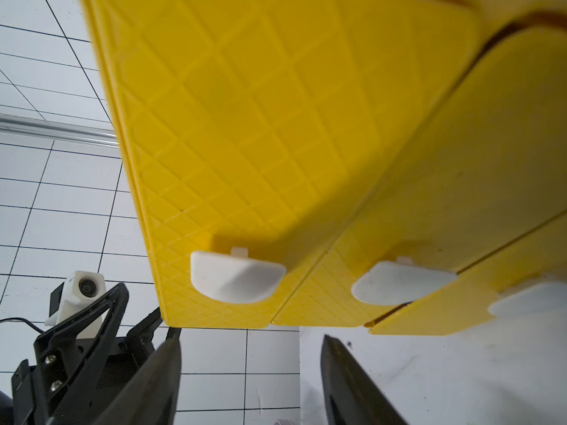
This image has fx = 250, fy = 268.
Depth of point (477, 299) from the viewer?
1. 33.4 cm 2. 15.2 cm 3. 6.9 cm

2.

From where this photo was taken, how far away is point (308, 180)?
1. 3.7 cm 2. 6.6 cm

2.

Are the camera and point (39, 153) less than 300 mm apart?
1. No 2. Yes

1.

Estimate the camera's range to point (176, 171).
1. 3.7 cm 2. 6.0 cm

2.

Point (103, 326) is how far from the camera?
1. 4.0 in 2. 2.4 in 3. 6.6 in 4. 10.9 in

3.

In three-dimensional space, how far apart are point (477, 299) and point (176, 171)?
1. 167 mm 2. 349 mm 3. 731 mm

1.

